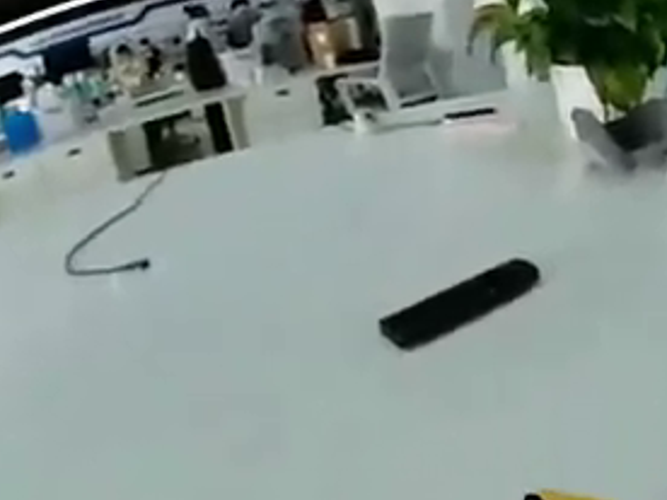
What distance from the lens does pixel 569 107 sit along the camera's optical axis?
78.3cm

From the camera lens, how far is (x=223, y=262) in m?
0.584

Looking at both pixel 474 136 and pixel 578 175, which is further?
pixel 474 136

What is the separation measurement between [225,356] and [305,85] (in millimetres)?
2639

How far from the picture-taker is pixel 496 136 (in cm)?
87.1

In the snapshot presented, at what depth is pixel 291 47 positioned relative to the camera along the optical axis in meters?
3.423

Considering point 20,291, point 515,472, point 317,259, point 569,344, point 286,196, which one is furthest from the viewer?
point 286,196

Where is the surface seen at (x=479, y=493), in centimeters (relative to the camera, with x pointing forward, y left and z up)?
(24.6, -8.3, -13.0)

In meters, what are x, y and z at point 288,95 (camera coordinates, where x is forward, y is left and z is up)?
(2.822, 0.240, 0.882)

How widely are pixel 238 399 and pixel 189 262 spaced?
284 millimetres

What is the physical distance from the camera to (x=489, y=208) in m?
0.589

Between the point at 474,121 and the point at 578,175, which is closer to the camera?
the point at 578,175

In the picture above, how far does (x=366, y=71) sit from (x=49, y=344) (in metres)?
2.819

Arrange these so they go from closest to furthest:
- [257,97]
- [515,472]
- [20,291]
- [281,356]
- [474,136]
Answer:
1. [515,472]
2. [281,356]
3. [20,291]
4. [474,136]
5. [257,97]

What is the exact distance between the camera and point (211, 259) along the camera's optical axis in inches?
23.43

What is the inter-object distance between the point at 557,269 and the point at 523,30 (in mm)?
439

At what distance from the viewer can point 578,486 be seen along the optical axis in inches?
9.15

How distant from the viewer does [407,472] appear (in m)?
0.270

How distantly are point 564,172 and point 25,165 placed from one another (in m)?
2.649

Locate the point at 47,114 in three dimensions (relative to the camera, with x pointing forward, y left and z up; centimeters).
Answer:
(304.8, 195.6, 95.0)

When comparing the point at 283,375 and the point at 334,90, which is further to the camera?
the point at 334,90

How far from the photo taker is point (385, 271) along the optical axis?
49.4 cm

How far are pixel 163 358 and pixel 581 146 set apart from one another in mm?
689
